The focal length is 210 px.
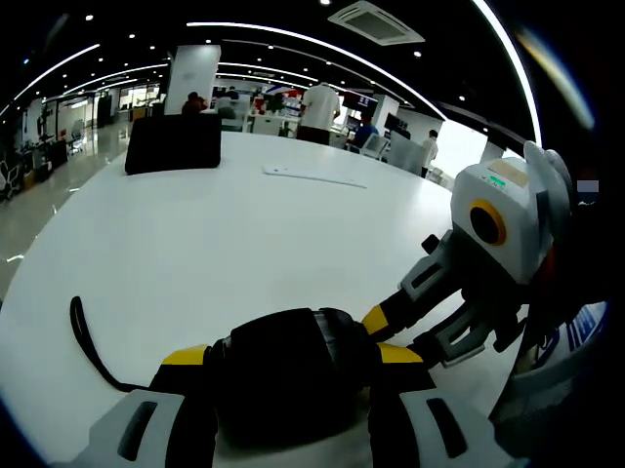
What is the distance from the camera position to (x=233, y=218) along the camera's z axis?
274 mm

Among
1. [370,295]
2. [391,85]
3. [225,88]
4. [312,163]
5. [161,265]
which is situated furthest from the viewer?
[225,88]

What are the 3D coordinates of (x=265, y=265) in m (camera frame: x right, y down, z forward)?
(-0.039, 0.020, 0.221)

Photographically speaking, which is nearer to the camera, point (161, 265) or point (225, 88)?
point (161, 265)

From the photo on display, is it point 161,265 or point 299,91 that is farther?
point 299,91

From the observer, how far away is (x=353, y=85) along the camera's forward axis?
16.492ft

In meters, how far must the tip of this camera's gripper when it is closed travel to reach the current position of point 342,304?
0.10

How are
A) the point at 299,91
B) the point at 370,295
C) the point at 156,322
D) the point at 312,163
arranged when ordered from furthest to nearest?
the point at 299,91 > the point at 312,163 > the point at 370,295 > the point at 156,322

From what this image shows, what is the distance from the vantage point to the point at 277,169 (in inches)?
19.12

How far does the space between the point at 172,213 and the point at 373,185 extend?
22.00 inches

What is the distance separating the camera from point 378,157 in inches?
104.71

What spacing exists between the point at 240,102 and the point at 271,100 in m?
0.80

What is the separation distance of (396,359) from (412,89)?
593.7 centimetres

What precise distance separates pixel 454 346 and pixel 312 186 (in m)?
0.41

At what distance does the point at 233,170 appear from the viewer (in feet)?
1.38

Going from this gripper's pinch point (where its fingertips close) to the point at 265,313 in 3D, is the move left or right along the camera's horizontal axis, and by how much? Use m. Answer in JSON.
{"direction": "left", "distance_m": 0.035}

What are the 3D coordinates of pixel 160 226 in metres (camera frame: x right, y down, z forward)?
(-0.181, -0.026, 0.222)

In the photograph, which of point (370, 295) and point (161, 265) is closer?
point (161, 265)

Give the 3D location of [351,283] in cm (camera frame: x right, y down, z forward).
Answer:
(5.7, 4.2, 23.2)

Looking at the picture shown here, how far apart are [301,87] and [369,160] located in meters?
6.04

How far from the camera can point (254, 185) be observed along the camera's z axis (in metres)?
0.38

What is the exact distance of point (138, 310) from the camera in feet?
0.44

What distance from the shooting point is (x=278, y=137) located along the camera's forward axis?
2.928 feet

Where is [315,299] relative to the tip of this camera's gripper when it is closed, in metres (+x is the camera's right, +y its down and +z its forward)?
(0.011, -0.006, 0.085)

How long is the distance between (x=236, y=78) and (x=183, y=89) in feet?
7.12

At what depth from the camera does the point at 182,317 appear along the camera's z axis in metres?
0.15

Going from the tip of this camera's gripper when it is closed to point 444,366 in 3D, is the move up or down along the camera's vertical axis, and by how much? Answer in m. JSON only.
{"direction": "down", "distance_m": 0.019}
